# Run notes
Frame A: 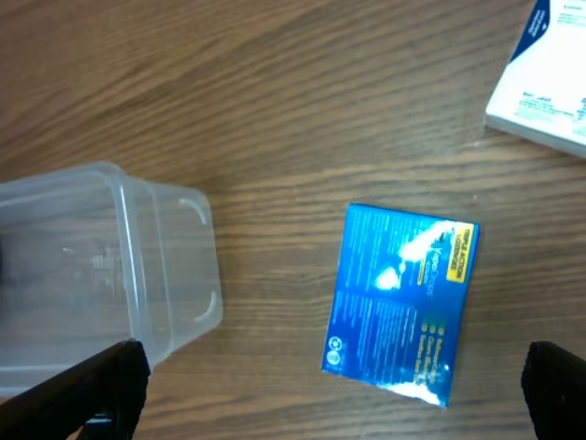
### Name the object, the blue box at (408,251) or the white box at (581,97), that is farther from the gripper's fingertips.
the white box

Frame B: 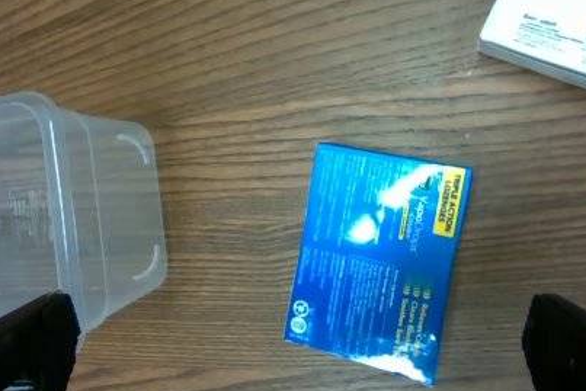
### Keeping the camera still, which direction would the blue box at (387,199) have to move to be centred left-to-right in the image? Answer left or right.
left

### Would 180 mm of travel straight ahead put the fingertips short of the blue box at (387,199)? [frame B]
no

